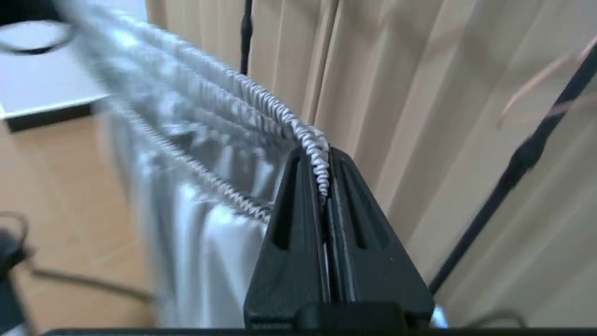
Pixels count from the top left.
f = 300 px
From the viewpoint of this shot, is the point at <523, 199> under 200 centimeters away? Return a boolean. True
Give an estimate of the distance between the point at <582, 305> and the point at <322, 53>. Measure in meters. Approximately 0.962 meters
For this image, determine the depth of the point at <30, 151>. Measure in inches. Approximately 54.9 inches
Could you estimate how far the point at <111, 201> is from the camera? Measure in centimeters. Approximately 123.2 centimeters
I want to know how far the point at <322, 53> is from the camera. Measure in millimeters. Approximately 920 millimeters
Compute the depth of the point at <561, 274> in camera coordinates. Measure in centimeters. Approximately 76.6 centimeters
